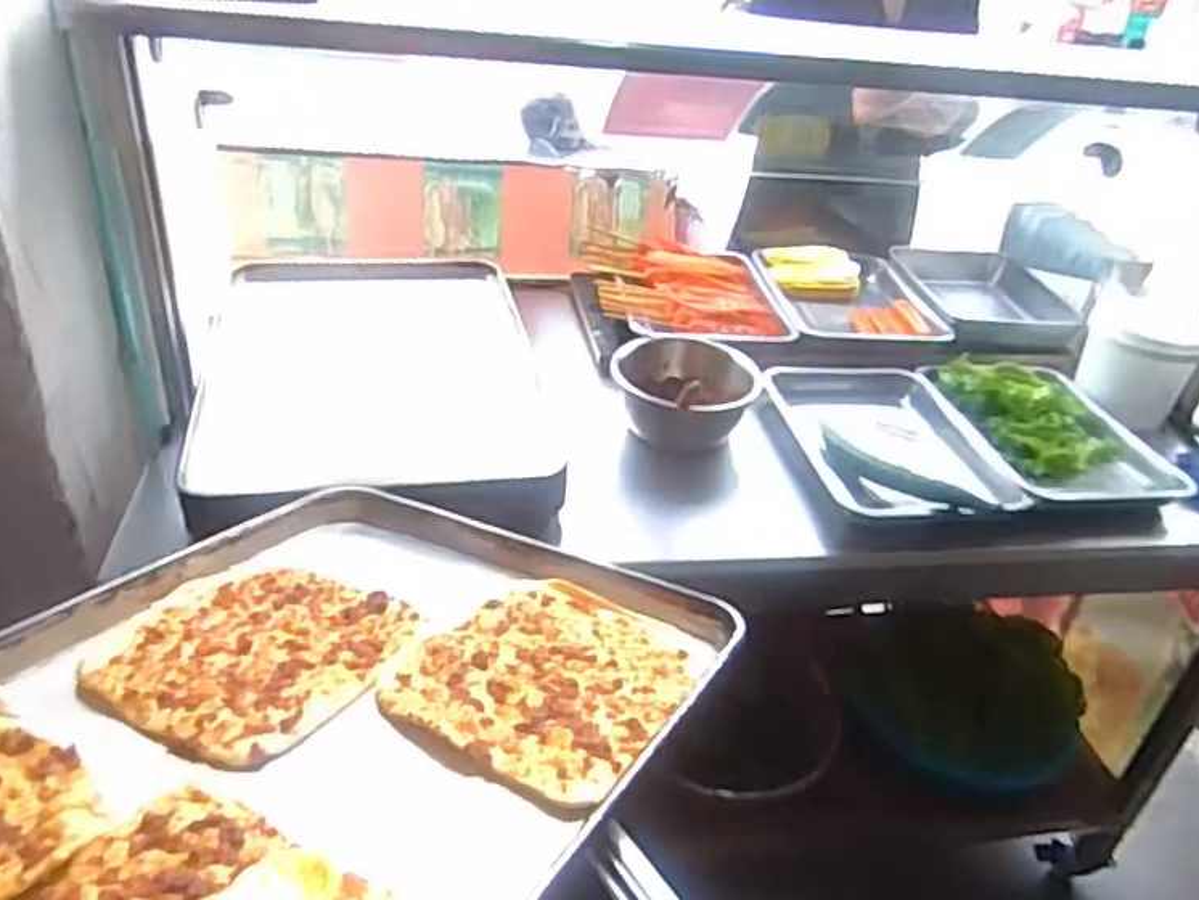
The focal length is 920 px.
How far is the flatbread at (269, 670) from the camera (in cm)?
61.4
